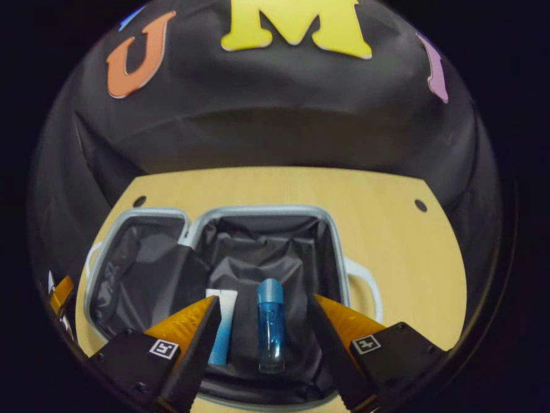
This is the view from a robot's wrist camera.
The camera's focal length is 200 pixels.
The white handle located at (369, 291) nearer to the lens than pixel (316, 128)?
Yes
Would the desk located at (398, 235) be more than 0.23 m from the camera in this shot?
Yes
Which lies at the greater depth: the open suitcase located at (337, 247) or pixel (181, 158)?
Pixel (181, 158)
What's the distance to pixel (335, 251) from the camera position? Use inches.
11 in
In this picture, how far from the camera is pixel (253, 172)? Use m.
0.56 m
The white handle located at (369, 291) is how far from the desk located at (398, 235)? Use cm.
18 cm
